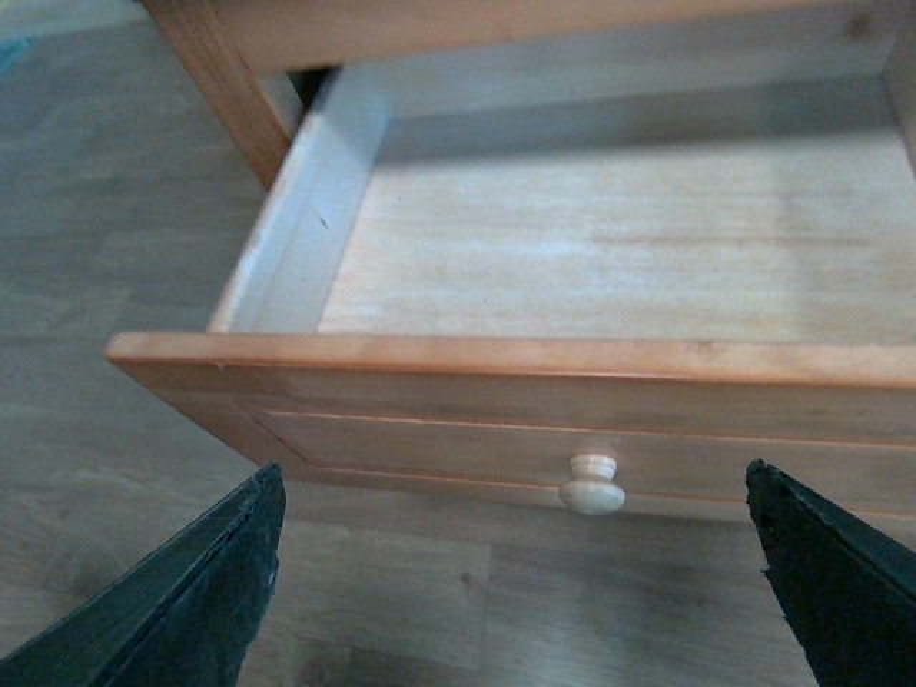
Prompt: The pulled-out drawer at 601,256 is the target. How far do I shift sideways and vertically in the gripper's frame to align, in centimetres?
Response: 7.3 right, 4.8 down

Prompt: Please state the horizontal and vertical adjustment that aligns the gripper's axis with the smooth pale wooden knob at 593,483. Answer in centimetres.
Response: 4.3 right, 8.2 down

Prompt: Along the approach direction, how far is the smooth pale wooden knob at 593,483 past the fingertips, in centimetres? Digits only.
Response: 8.6

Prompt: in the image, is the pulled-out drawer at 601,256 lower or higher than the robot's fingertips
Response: higher

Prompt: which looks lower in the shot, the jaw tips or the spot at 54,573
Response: the spot at 54,573

